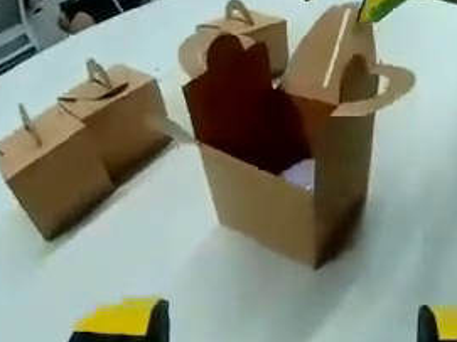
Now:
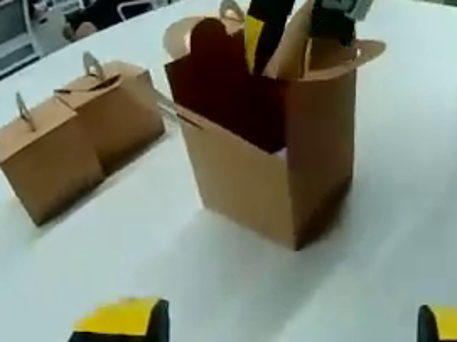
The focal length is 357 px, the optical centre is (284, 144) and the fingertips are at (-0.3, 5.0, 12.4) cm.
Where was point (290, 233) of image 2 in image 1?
[311, 254]
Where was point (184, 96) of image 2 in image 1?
[202, 120]
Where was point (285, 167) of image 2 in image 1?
[311, 196]
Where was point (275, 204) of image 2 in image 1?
[295, 227]
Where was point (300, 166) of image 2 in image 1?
[323, 194]
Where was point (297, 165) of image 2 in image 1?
[320, 194]
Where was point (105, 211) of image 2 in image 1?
[116, 225]
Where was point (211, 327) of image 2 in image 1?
out of view
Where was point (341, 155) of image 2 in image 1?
[358, 178]
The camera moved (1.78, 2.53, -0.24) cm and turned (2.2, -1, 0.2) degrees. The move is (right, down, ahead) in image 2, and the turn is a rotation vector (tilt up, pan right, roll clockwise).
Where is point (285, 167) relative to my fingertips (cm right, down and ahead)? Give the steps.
In image 1: (311, 196)
Lens distortion: small
With the camera's turn undone = (311, 196) rotated by (-2.2, 1, -0.2) degrees = (318, 210)
Disparity in y = 210 - 167 = 43 px
Pixels from centre = 210 - 144 = 66 px
Depth = (focal length * move down - pixels from centre * move ahead) / disparity = (357 * 2.53 - 66 * (-0.24)) / 43 = (903.21 - (-15.84)) / 43 = 919.05 / 43 = 21.4 cm
Right of the camera = (x - centre x) * depth / focal length = (285 - 284) * 21.4 / 357 = 0.1 cm
Down from the camera = (y - centre y) * depth / focal length = (167 - 144) * 21.4 / 357 = 1.4 cm
Offset = (right, down, depth) - fingertips = (0.1, 1.4, 21.4) - (-0.3, 5.0, 12.4) = (0.4, -3.6, 9.0) cm
Would closing now pinch that exact spot? no
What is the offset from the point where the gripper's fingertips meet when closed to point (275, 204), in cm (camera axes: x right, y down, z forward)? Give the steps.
In image 1: (295, 227)
Lens distortion: small
With the camera's turn undone = (295, 227) rotated by (-2.2, 1, -0.2) degrees = (302, 242)
Disparity in y = 242 - 204 = 38 px
Pixels from centre = 242 - 144 = 98 px
Depth = (focal length * move down - pixels from centre * move ahead) / disparity = (357 * 2.53 - 98 * (-0.24)) / 38 = (903.21 - (-23.52)) / 38 = 926.73 / 38 = 24.4 cm
Right of the camera = (x - centre x) * depth / focal length = (275 - 284) * 24.4 / 357 = -0.6 cm
Down from the camera = (y - centre y) * depth / focal length = (204 - 144) * 24.4 / 357 = 4.1 cm
Offset = (right, down, depth) - fingertips = (-0.6, 4.1, 24.4) - (-0.3, 5.0, 12.4) = (-0.3, -0.9, 12.0) cm
Would closing now pinch that exact spot? no
